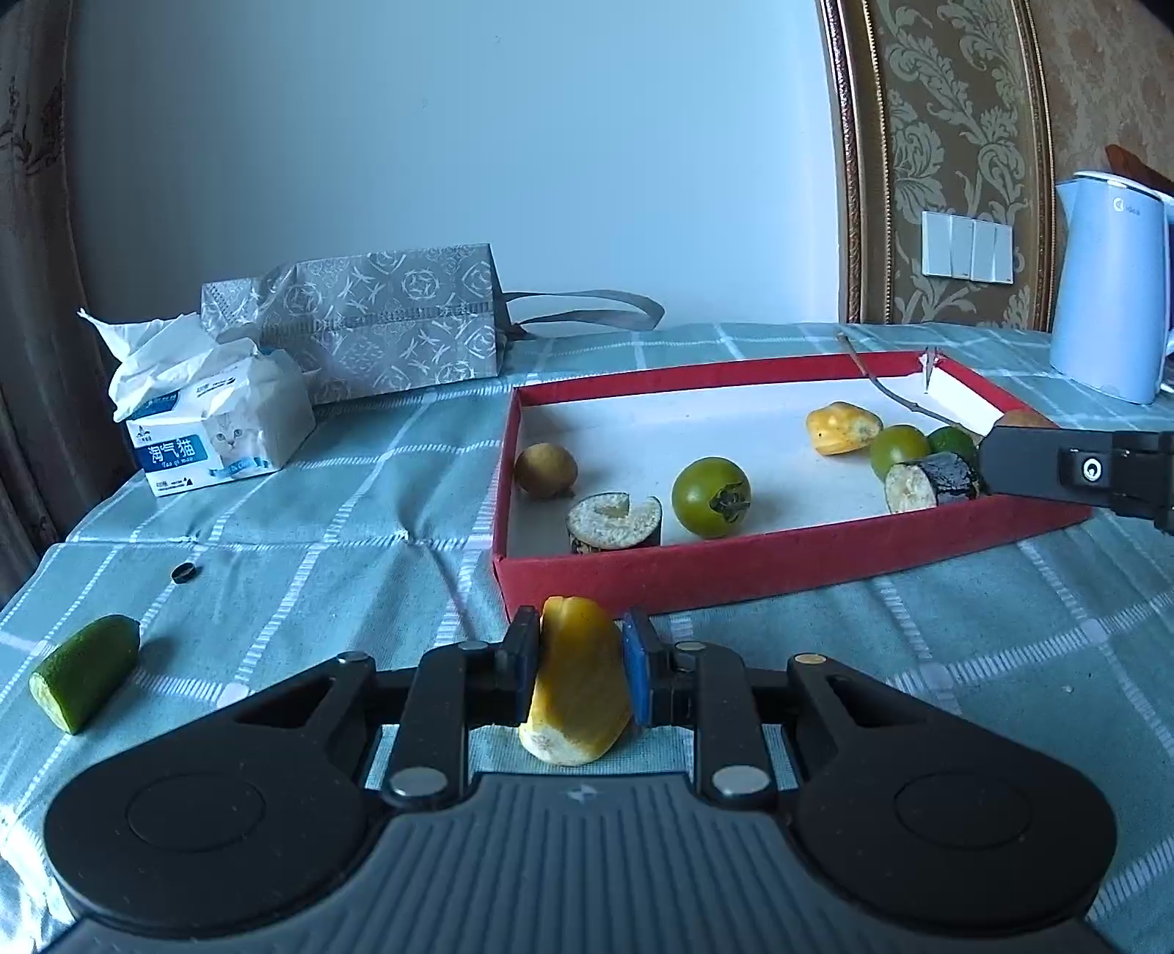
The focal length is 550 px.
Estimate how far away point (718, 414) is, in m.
0.346
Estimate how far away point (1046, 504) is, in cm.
19.2
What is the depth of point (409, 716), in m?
0.073
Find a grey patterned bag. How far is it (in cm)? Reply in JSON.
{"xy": [382, 323], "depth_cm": 44.1}
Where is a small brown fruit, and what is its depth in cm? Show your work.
Position in the image: (545, 470)
Opposite edges: (545, 442), (545, 500)
Size in pixels = 500 - 442 = 58 px
True size ≈ 2.8 cm
Depth = focal length · true size / size in pixels = 550 · 2.8 / 58 = 26.6 cm
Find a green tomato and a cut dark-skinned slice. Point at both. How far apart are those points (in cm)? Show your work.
Green tomato: pixel (709, 495), depth ≈ 21.9 cm
Cut dark-skinned slice: pixel (613, 519), depth ≈ 19.9 cm
Offset in the image plane ≈ 4.2 cm
Depth offset = 21.9 - 19.9 = 2.0 cm
Straight-line distance = √(offset in the image plane² + depth offset²) = √(4.2² + 2.0²) = 4.7 cm
